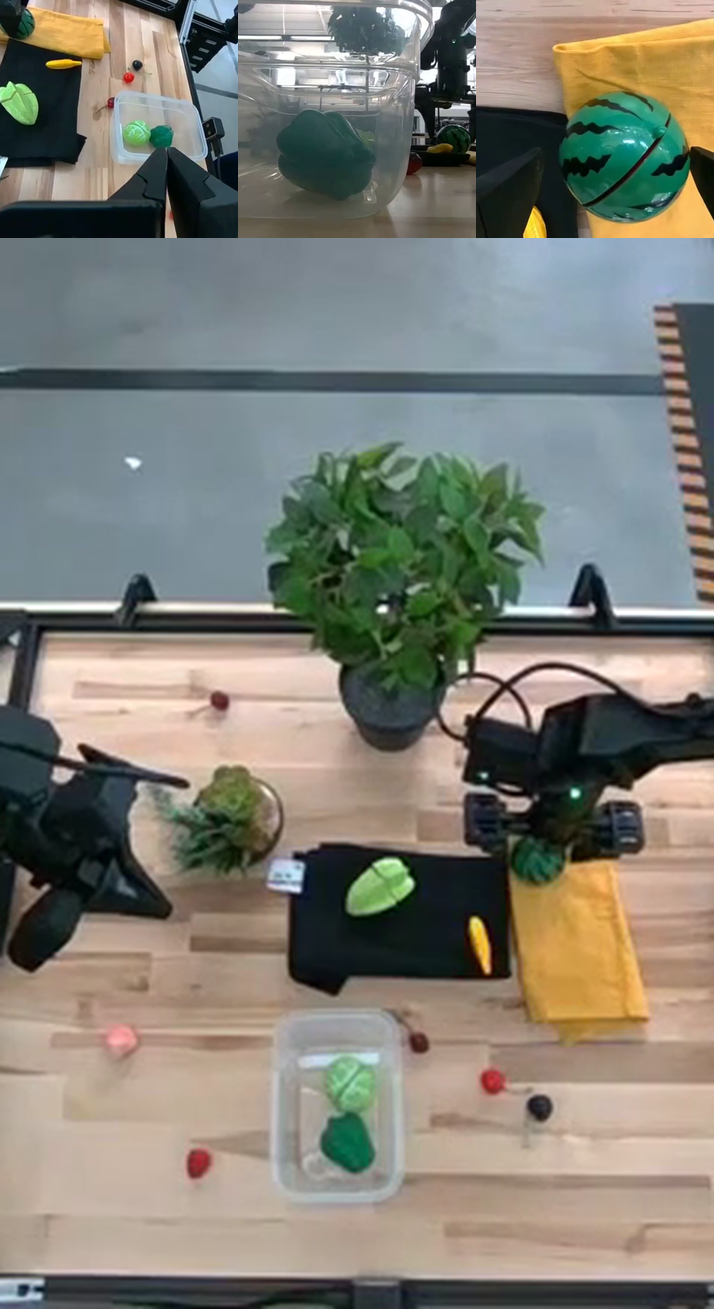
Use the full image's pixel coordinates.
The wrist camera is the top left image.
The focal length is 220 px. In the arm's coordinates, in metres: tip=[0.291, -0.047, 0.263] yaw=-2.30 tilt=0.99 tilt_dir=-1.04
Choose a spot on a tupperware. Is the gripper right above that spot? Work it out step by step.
Tupperware: at (191, 109)
Going straight down, the gripper lands at: (80, 224)
Gap right in the image ≈ 0.170 m
Gap up in the image ≈ 0.209 m
Image right, in the arm's axes = (cos(yaw), sin(yaw)) = (cos(-2.30), sin(-2.30)) = (-0.666, -0.746)
Image up, in the arm's axes = (-sin(yaw), cos(yaw)) = (0.746, -0.666)
Move = gap right × image right + gap up × image up = 0.170 × (-0.666, -0.746) + 0.209 × (0.746, -0.666) = (0.043, -0.266) m
Goal = tip + move = (0.291, -0.047) + (0.043, -0.266) = (0.334, -0.313) m
Distance to move = √(0.043² + (-0.266)²) = 0.269 m
Lined up (within 0.02 m)? 0.269 ≥ 0.02, so no
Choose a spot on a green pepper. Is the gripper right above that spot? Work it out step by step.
Green pepper: at (162, 135)
Going straight down, the gripper lands at: (80, 224)
Gap right in the image ≈ 0.118 m
Gap up in the image ≈ 0.154 m
Image right, in the arm's axes = (cos(yaw), sin(yaw)) = (cos(-2.30), sin(-2.30)) = (-0.666, -0.746)
Image up, in the arm's axes = (-sin(yaw), cos(yaw)) = (0.746, -0.666)
Move = gap right × image right + gap up × image up = 0.118 × (-0.666, -0.746) + 0.154 × (0.746, -0.666) = (0.036, -0.191) m
Goal = tip + move = (0.291, -0.047) + (0.036, -0.191) = (0.327, -0.238) m
Distance to move = √(0.036² + (-0.191)²) = 0.194 m
Lined up (within 0.02 m)? 0.194 ≥ 0.02, so no
